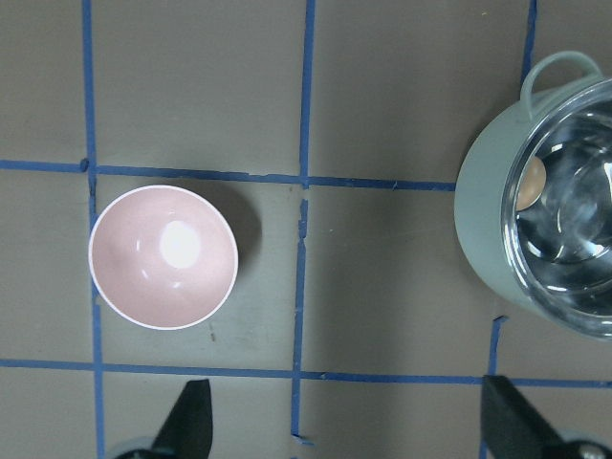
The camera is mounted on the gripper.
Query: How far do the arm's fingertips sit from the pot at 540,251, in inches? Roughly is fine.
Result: I'd put it at 16 inches.
